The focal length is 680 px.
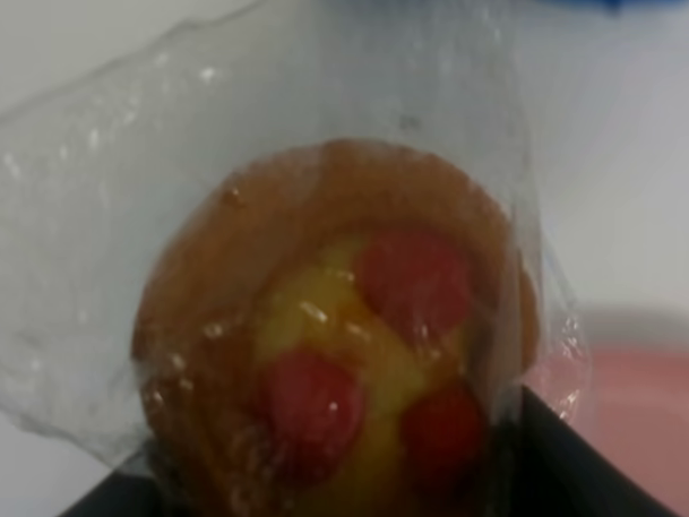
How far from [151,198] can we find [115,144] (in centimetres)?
2.6

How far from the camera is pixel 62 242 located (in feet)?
0.879

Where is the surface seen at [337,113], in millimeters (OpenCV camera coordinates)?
(-3, -60, 283)

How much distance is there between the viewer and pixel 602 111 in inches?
11.04

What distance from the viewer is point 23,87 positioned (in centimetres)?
26.9

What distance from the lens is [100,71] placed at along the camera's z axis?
0.912 ft

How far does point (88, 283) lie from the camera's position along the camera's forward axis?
0.267 m

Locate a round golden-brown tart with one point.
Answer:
[341, 343]

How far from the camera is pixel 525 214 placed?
273mm

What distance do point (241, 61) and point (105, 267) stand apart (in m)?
0.100

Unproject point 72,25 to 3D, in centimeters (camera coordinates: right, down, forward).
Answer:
(-10.8, -9.3, 27.4)

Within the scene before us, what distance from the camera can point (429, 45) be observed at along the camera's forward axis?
0.288 metres

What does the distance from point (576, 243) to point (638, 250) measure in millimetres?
25

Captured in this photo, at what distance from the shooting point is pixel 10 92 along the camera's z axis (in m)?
0.269
